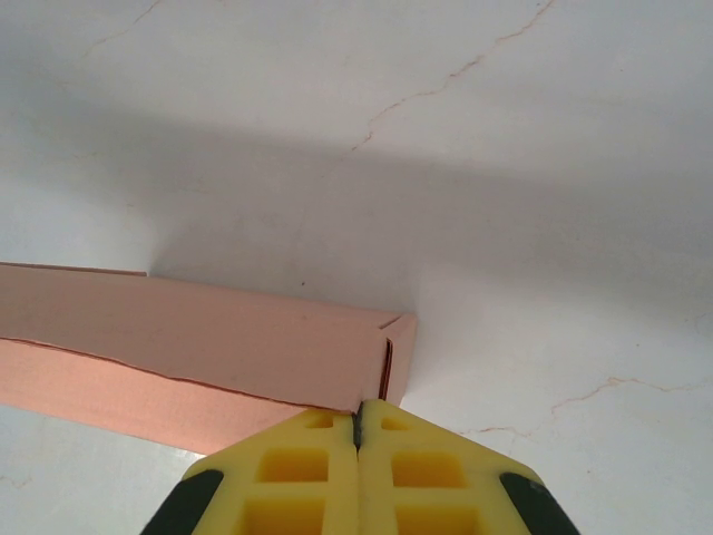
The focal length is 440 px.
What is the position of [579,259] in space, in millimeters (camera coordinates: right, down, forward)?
(104, -4, 201)

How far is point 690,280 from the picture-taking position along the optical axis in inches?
7.51

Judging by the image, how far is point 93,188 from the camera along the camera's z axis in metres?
0.260

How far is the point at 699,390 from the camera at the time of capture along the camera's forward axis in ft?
0.611

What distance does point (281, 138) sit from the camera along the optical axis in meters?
0.237

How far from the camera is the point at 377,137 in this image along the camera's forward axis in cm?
22.6

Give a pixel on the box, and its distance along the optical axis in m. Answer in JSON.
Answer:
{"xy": [223, 334], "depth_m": 0.119}

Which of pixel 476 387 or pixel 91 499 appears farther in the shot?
pixel 91 499

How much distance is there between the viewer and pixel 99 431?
24.5 centimetres

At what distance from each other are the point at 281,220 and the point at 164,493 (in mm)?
160

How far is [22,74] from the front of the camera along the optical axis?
0.915 ft

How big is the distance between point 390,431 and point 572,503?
16.6cm

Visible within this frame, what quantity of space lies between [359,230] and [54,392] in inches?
5.70

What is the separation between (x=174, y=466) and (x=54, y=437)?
7.9cm

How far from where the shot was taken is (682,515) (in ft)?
0.602

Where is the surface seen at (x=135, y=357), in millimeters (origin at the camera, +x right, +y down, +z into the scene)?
(-55, 23, 110)

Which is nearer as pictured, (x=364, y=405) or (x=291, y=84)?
(x=364, y=405)

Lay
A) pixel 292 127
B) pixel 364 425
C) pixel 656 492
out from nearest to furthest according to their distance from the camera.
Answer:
pixel 364 425, pixel 656 492, pixel 292 127
